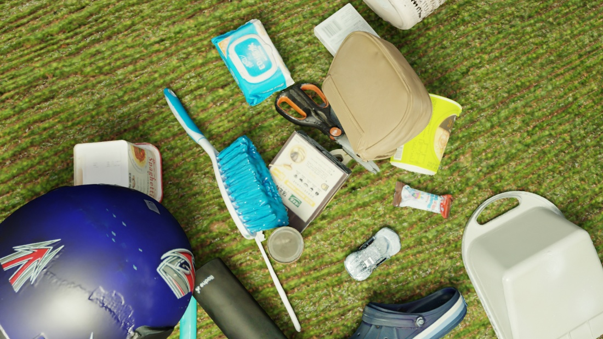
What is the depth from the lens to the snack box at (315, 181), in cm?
82.2
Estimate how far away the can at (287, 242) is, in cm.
77.3
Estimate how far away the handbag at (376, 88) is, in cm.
79.8
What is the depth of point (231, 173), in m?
0.780
